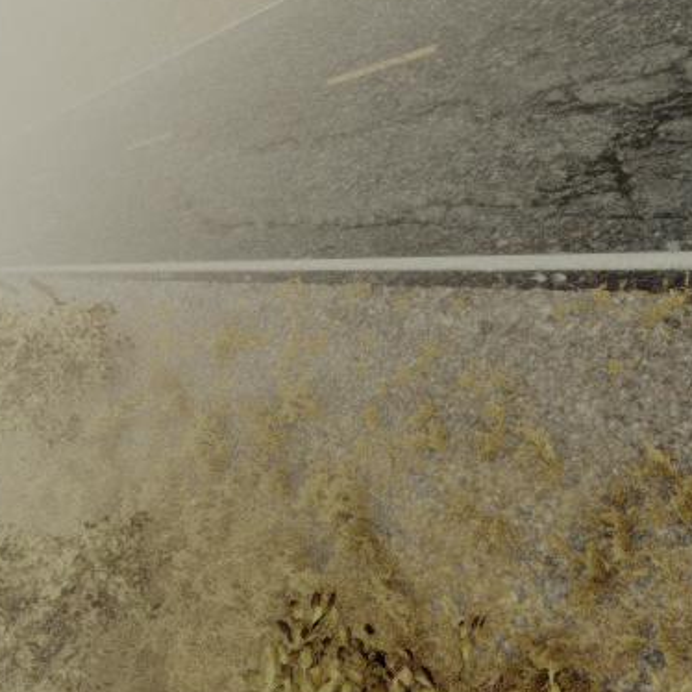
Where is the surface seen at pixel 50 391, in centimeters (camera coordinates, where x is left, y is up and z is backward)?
(485, -73, -922)

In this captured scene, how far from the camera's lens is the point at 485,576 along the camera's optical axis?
5631 millimetres

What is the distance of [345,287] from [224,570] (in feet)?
12.9

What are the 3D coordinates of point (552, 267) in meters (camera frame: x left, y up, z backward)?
(-2.05, 0.83, -6.31)

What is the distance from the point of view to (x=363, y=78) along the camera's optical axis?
957 cm

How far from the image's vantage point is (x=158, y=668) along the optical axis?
24.8 ft

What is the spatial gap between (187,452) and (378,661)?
486 cm

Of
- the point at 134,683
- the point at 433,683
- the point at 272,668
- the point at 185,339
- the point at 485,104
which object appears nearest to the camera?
the point at 272,668

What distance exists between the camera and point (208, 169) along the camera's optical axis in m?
11.6

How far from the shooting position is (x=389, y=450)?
21.8ft

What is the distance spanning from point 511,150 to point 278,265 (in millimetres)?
3681

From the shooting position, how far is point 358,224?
8.26m

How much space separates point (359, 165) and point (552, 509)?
5413mm

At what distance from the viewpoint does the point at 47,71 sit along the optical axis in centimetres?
2701

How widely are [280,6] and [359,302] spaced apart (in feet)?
30.2

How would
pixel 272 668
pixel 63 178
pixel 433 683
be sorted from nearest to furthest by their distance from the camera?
pixel 272 668 < pixel 433 683 < pixel 63 178

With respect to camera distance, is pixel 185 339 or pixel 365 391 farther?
pixel 185 339

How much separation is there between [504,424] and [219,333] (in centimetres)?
440

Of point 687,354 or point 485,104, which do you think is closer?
point 687,354

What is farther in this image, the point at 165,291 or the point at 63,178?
the point at 63,178

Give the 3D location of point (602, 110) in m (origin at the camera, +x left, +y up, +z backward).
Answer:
(-2.72, 2.58, -6.63)

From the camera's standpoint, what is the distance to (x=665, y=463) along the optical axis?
499cm
